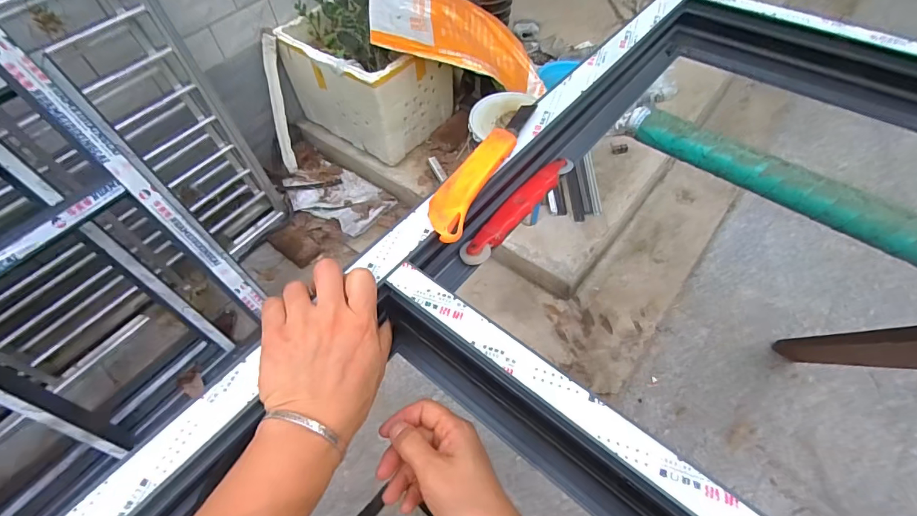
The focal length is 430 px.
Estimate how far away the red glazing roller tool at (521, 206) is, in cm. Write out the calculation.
Edge pixels: (563, 159), (464, 263)
Physical size parallel to the image plane ≈ 16.5 cm
Size in the image = √((563 - 464)² + (263 - 159)²) = 144 px
Depth = focal length · physical size / size in the image = 430 · 16.5 / 144 = 49.3 cm
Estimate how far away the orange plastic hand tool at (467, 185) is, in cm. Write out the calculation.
Edge pixels: (506, 129), (439, 240)
Physical size parallel to the image plane ≈ 12.6 cm
Size in the image = √((506 - 439)² + (240 - 129)²) = 130 px
Depth = focal length · physical size / size in the image = 430 · 12.6 / 130 = 41.7 cm
